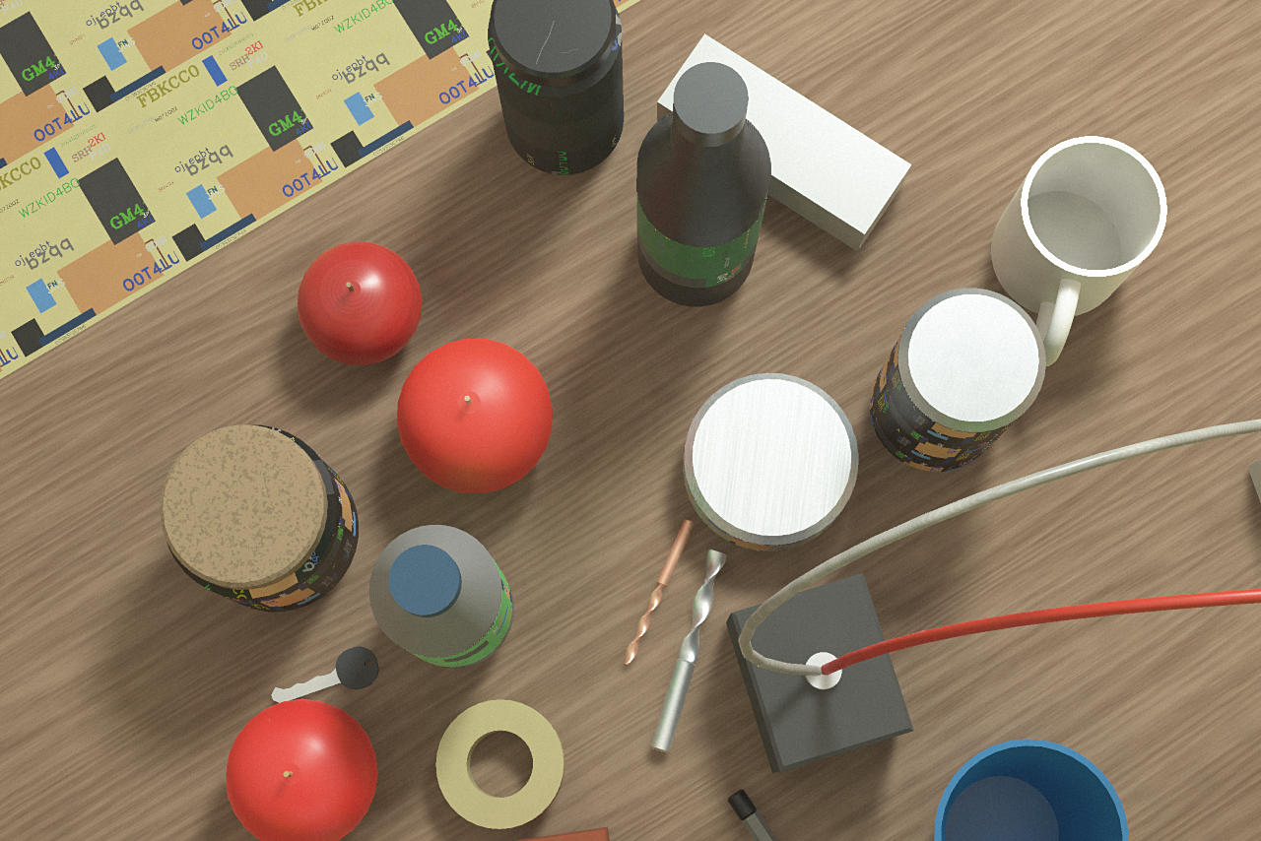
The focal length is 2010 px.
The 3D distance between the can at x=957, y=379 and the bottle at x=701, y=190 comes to 14.3 centimeters.
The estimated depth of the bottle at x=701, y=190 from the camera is 85.9 centimeters.
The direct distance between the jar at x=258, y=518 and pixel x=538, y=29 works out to 25.3 centimeters.
